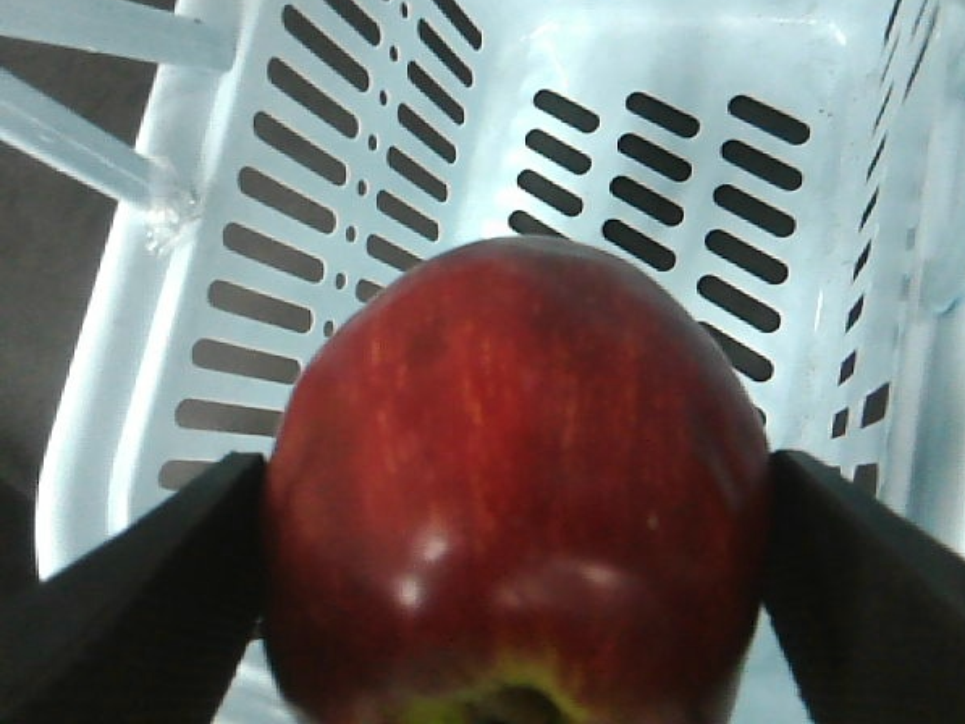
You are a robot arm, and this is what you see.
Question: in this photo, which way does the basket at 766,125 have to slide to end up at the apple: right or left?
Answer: left

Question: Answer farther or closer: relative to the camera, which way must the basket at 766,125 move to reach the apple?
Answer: closer

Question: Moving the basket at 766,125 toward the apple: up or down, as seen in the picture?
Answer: down

